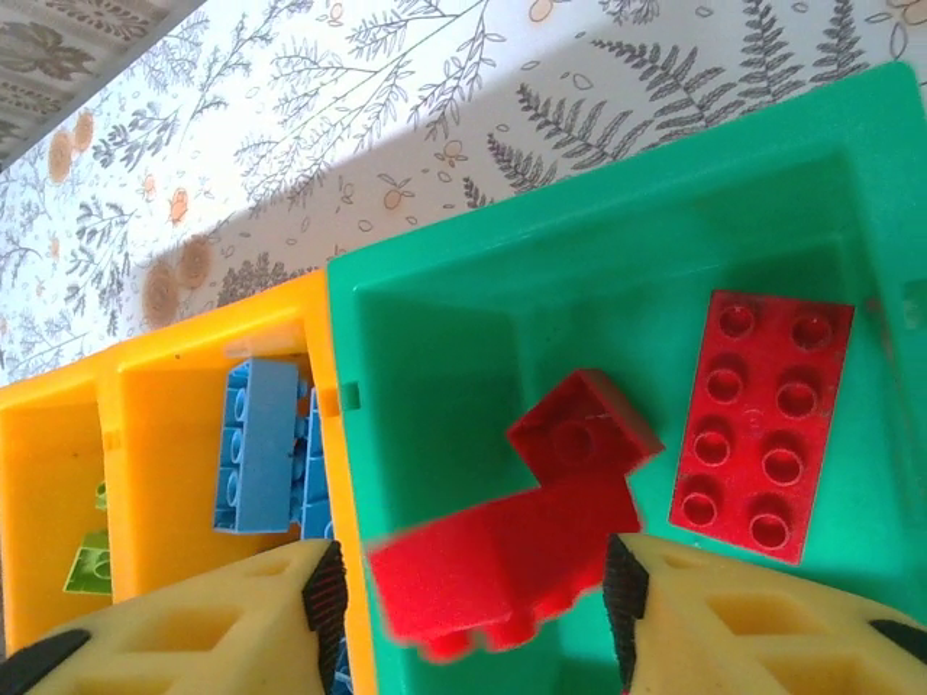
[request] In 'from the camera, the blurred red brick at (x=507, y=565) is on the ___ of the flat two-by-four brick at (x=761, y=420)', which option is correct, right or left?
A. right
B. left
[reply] B
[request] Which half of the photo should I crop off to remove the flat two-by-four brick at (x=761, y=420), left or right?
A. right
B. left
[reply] A
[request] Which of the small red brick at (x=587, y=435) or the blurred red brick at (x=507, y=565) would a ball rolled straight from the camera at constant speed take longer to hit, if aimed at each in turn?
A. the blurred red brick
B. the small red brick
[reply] B
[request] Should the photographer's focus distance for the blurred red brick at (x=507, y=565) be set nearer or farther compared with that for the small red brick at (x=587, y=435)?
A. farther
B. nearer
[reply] B
